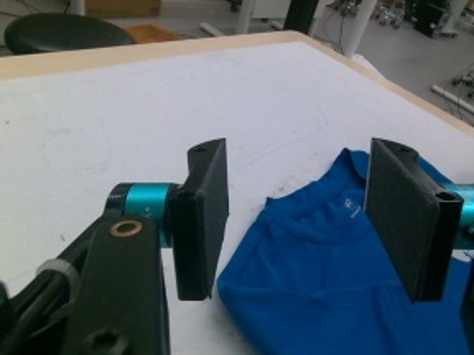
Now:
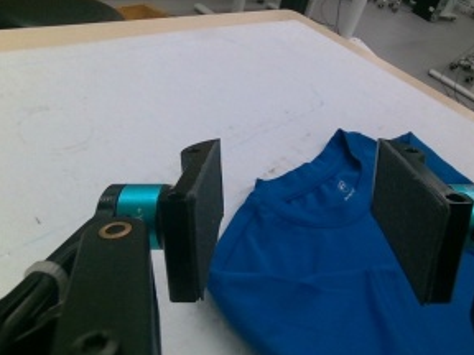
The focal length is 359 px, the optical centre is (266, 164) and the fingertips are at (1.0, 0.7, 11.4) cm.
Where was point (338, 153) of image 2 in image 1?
[344, 171]
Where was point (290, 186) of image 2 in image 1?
[299, 204]
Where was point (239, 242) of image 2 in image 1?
[252, 258]
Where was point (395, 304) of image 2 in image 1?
[401, 318]
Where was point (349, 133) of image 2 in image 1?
[354, 152]
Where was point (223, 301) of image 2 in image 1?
[237, 315]
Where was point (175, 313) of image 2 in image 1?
[192, 326]
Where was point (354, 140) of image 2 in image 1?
[359, 158]
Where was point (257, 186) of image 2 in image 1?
[267, 204]
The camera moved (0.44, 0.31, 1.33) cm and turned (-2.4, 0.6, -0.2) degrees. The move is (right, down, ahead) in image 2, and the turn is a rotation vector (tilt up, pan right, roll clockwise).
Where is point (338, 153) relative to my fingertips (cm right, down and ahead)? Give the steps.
Same point in image 1: (344, 171)
Lens distortion: small
Corrected for the turn = (344, 171) rotated by (2.4, -0.6, 0.2) degrees = (340, 156)
Shift in y = 156 - 153 = 3 px, too small to triangulate
Estimated depth ~ 33.7 cm
Right of the camera = (x - centre x) * depth / focal length = (338 - 266) * 33.7 / 359 = 6.8 cm
Down from the camera = (y - centre y) * depth / focal length = (153 - 164) * 33.7 / 359 = -1.0 cm
From the fingertips = (right, down, depth) - fingertips = (6.8, -1.0, 33.7) - (1.0, 0.7, 11.4) = (5.8, -1.7, 22.3) cm
Is that point where the fingertips would close? no
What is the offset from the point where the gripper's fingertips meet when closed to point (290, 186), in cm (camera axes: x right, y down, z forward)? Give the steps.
Same point in image 1: (299, 204)
Lens distortion: small
Corrected for the turn = (299, 204) rotated by (2.4, -0.6, 0.2) degrees = (295, 189)
Shift in x = 295 - 290 = 5 px, too small to triangulate
Estimated depth ~ 28.5 cm
Right of the camera = (x - centre x) * depth / focal length = (290 - 266) * 28.5 / 359 = 1.9 cm
Down from the camera = (y - centre y) * depth / focal length = (186 - 164) * 28.5 / 359 = 1.7 cm
From the fingertips = (right, down, depth) - fingertips = (1.9, 1.7, 28.5) - (1.0, 0.7, 11.4) = (0.9, 1.0, 17.1) cm
Is that point where the fingertips would close? no
